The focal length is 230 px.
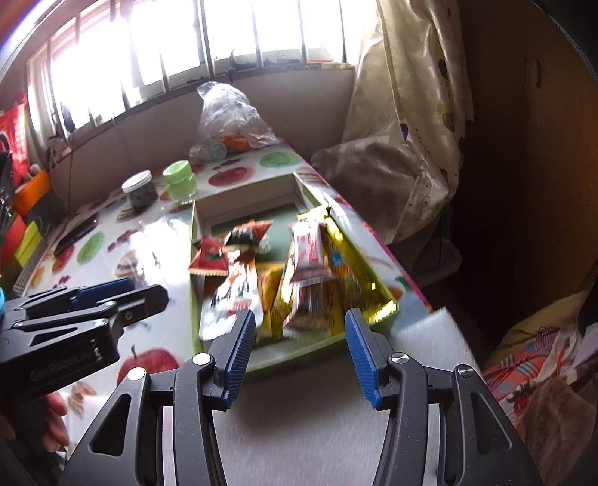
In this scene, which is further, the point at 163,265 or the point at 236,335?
the point at 163,265

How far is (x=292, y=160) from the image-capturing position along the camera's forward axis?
1.426 ft

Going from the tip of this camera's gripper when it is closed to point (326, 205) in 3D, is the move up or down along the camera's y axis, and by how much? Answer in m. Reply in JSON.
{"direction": "up", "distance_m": 0.086}

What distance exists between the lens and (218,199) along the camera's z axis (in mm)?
297

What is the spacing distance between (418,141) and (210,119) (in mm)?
496

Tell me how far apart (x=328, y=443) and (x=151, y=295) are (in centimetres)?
14.8

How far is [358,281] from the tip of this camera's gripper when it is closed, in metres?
0.057

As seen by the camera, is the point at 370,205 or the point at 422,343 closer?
the point at 422,343

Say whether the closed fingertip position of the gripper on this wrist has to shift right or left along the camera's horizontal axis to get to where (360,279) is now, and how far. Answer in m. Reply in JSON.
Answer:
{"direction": "right", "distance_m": 0.045}

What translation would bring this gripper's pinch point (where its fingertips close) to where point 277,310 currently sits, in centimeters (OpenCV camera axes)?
(-1.8, 0.7, 4.9)

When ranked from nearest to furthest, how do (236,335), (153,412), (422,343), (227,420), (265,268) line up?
(153,412)
(236,335)
(227,420)
(422,343)
(265,268)

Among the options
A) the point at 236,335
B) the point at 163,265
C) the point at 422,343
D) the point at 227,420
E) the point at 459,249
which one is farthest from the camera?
the point at 459,249

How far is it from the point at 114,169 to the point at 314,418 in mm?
800

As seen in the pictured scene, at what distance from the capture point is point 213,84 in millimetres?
408

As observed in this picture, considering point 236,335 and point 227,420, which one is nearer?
point 236,335

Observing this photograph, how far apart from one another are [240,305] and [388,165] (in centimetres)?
54.2

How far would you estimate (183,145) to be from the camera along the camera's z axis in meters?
0.565

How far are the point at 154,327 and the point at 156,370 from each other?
0.049 metres

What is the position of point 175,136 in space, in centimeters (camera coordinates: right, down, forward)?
(-36.1, -34.6, 54.0)

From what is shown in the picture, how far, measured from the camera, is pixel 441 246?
23.40 inches

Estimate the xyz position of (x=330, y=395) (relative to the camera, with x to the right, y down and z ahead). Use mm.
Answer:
(22, 97, 136)

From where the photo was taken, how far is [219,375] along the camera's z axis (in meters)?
0.071

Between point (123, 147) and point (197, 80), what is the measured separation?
302 millimetres

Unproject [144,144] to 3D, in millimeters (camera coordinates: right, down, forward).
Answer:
(-462, -331, 516)

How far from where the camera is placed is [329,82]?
0.564 metres

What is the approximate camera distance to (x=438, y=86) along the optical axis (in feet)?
1.183

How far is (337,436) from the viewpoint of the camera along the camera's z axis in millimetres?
114
